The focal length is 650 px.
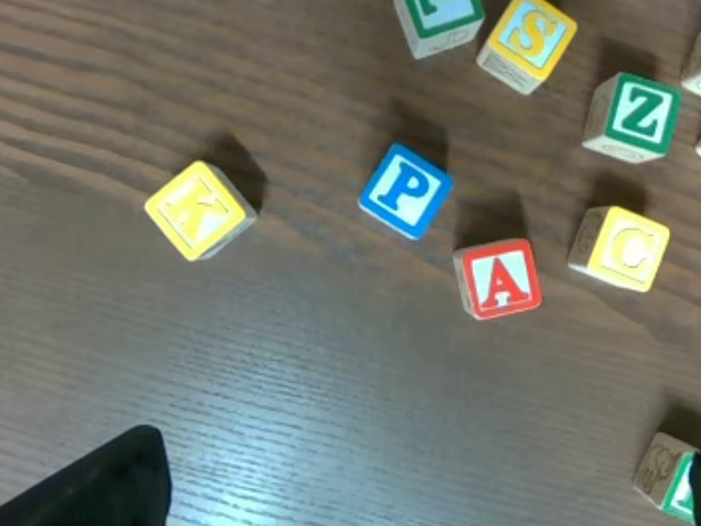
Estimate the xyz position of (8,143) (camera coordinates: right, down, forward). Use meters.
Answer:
(-0.149, -0.053, 0.300)

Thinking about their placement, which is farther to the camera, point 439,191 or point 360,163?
point 360,163

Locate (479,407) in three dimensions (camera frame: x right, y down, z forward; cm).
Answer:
(6.1, 6.8, 30.0)

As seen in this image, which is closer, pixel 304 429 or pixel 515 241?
pixel 515 241

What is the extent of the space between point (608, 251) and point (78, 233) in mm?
233

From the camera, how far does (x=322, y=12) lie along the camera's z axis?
11.58 inches

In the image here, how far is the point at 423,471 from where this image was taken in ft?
0.99

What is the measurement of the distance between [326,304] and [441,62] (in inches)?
4.87

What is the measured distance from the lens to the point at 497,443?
30.0 centimetres

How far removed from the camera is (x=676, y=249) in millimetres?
294

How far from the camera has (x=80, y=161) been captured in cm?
30.0

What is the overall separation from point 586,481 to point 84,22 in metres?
0.31

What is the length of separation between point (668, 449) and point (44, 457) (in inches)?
11.11

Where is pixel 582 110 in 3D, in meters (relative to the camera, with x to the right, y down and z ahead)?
(0.110, -0.072, 0.292)

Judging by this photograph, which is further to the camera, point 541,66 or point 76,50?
point 76,50

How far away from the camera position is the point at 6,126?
11.81 inches

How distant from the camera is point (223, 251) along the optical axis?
0.984 feet

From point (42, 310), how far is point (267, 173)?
0.12 metres

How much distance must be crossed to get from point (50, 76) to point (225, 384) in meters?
0.16

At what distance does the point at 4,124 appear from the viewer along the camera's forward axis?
30.0 cm

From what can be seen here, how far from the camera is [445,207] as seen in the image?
11.65 inches
